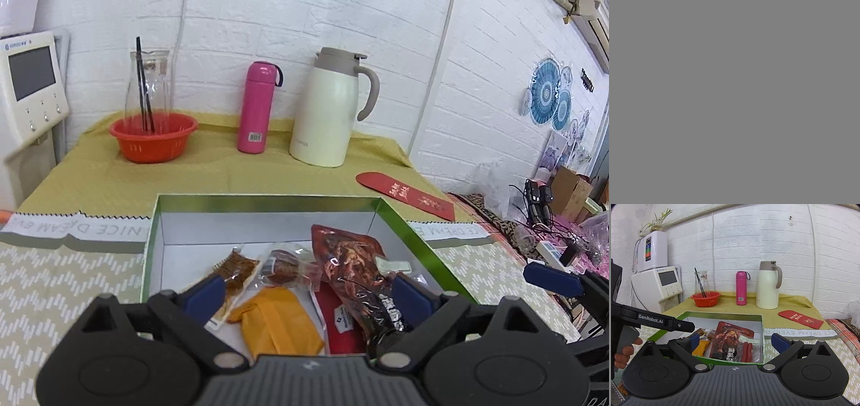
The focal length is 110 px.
Say the depth of the spot at pixel [702, 280].
(1) 311 millimeters (2) 654 millimeters
-> (2)
Between the box located at [762, 328] and the spot at pixel [785, 220], how far is it?
(1) 398 millimeters (2) 677 millimeters
-> (2)
Range to the spot at pixel [699, 333]?
(1) 212 millimeters (2) 133 millimeters (3) 337 millimeters
-> (3)
What depth does the camera see the box located at [762, 328] at?
(1) 618 millimeters (2) 283 millimeters (3) 913 millimeters (4) 418 millimeters
-> (2)
How far is the spot at pixel [772, 300] from the spot at pixel [723, 344]?
(1) 414 millimeters (2) 201 millimeters
-> (1)
ok so the spot at pixel [657, 373] and the spot at pixel [772, 300], which one is further away from the camera in this shot
(1) the spot at pixel [772, 300] (2) the spot at pixel [657, 373]
-> (1)
Is the spot at pixel [723, 344] farther from the camera than the spot at pixel [785, 220], or is it the other way around?
(1) the spot at pixel [785, 220] (2) the spot at pixel [723, 344]
-> (1)
From where this photo was taken, how far away is the spot at pixel [737, 224]?
(1) 610 millimeters (2) 431 millimeters
-> (1)
